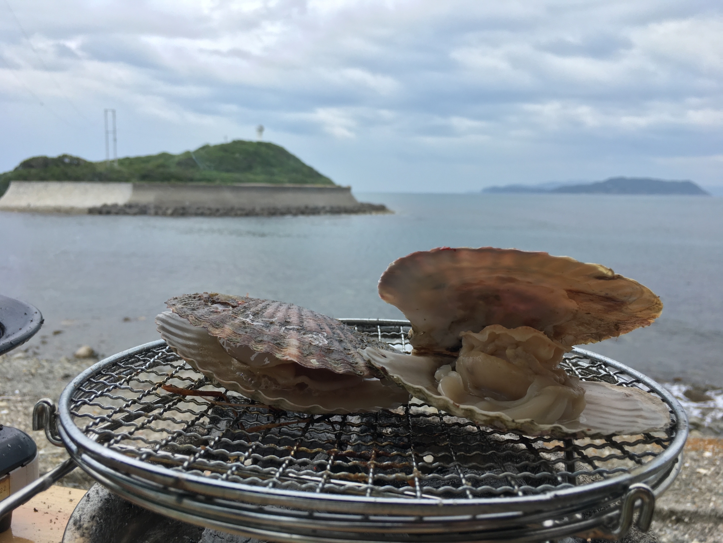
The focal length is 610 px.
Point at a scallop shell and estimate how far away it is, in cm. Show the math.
Location: (589, 424)
Opposite edges: (363, 354), (669, 424)
Span in the image = sqrt((669 - 363)^2 + (424 - 354)^2) = 314 px
True span: about 12.6 cm
Depth = focal length * true span / span in the image = 610 * 12.6 / 314 = 24.5 cm
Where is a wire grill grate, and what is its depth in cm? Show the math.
Location: (337, 441)
Opposite edges: (73, 415), (659, 454)
Span in the image = sqrt((659 - 73)^2 + (454 - 415)^2) = 587 px
True span: about 23.9 cm
Depth = focal length * true span / span in the image = 610 * 23.9 / 587 = 24.8 cm
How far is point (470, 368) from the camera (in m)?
0.256
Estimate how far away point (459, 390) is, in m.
0.254
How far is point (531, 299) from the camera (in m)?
0.261
